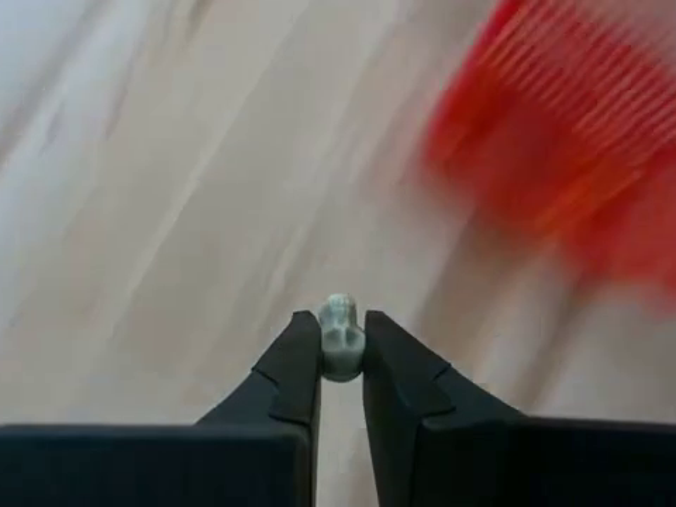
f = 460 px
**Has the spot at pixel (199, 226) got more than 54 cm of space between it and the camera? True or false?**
false

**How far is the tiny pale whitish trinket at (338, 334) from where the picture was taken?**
10.1 cm

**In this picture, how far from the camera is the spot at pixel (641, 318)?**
28.1 cm

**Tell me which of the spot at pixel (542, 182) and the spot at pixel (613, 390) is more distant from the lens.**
the spot at pixel (613, 390)

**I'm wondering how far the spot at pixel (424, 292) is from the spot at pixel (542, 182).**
8.1 cm

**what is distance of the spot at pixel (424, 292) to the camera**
25.4 cm

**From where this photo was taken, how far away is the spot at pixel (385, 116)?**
25.6 cm

